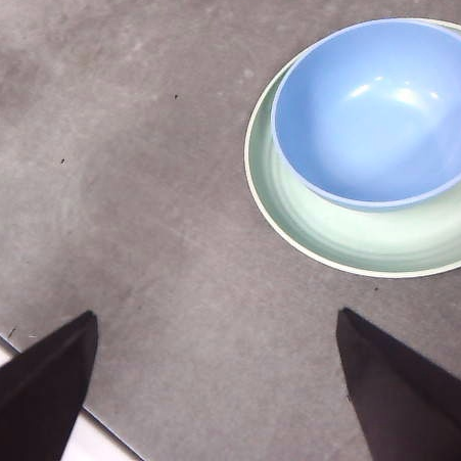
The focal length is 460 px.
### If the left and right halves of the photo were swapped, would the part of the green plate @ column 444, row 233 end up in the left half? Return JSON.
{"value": "yes"}

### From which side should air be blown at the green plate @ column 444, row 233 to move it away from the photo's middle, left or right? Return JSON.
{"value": "left"}

